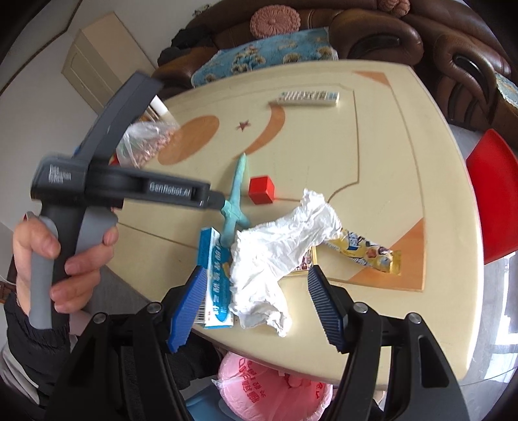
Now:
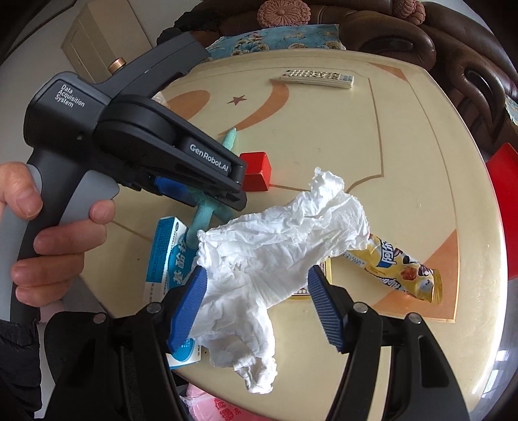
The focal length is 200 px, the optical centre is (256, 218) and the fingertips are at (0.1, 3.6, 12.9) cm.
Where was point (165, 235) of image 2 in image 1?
[207, 240]
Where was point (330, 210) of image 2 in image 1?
[313, 216]
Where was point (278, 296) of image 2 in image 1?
[283, 272]
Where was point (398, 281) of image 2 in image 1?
[364, 259]
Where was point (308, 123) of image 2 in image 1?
[300, 144]
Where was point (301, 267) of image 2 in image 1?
[296, 254]
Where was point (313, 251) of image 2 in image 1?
[303, 243]
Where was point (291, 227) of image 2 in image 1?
[292, 229]
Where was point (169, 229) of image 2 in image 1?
[209, 236]
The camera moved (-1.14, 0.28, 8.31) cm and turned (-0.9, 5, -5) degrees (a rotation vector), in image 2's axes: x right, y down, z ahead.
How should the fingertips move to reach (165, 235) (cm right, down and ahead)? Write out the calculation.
Same point in image 1: (207, 240)
Lens distortion: too large to triangulate
Depth ≈ 13.4 cm
Right of the camera ≈ -6.6 cm
Down from the camera ≈ 1.2 cm
From the fingertips = (right, down, depth) − fingertips = (-6.6, 1.2, 13.4) − (0.1, 3.6, 12.9) = (-6.7, -2.4, 0.5) cm
Between the fingers? no
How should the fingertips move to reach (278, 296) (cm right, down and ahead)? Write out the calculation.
Same point in image 1: (283, 272)
Lens distortion: too large to triangulate
Depth ≈ 12.7 cm
Right of the camera ≈ 1.5 cm
Down from the camera ≈ 5.2 cm
From the fingertips = (right, down, depth) − fingertips = (1.5, 5.2, 12.7) − (0.1, 3.6, 12.9) = (1.4, 1.6, -0.2) cm
Between the fingers? maybe
